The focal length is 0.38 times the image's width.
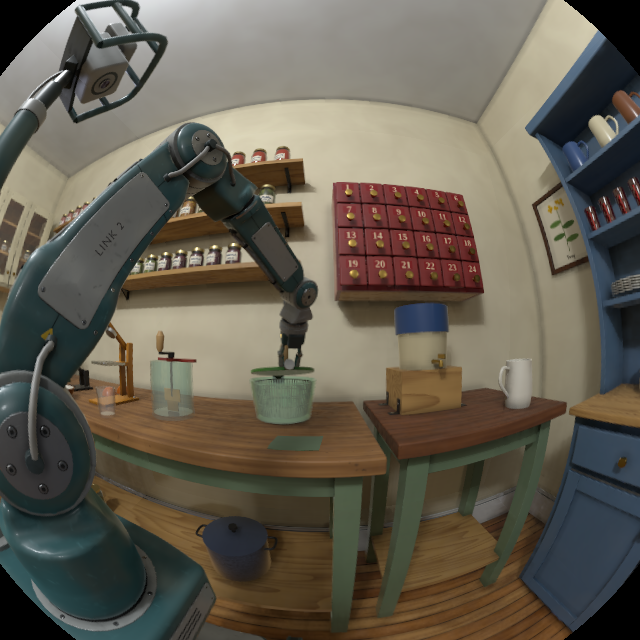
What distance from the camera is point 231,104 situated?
1182 millimetres

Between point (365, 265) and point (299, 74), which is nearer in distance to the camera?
point (365, 265)

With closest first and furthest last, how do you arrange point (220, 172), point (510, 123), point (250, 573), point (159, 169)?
point (159, 169)
point (220, 172)
point (250, 573)
point (510, 123)

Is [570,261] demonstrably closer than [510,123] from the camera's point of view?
Yes

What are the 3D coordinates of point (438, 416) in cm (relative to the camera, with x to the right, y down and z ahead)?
(35.4, 28.8, 62.6)

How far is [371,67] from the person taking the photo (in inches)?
36.02

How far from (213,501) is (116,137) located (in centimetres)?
276.7

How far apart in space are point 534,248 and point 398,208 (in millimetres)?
972

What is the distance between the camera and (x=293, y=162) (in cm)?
93.4

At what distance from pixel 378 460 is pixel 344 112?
5.999 feet

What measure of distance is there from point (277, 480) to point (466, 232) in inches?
43.10

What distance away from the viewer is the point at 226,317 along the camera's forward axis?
3.363 ft

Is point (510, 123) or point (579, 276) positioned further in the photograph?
point (510, 123)

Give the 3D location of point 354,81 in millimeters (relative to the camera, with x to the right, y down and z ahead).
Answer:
(230, -1592, 1047)

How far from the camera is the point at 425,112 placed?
1.203 metres

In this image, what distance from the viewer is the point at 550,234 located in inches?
33.12

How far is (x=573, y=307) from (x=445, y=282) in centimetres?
81.3

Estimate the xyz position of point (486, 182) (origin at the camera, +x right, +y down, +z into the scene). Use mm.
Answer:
(1063, -878, 1115)

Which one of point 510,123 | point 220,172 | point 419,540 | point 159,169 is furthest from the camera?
point 510,123

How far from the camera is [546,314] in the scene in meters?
0.948

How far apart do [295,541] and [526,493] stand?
3.092 ft

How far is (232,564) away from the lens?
18.72 inches

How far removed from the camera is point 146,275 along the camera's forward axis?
872 mm
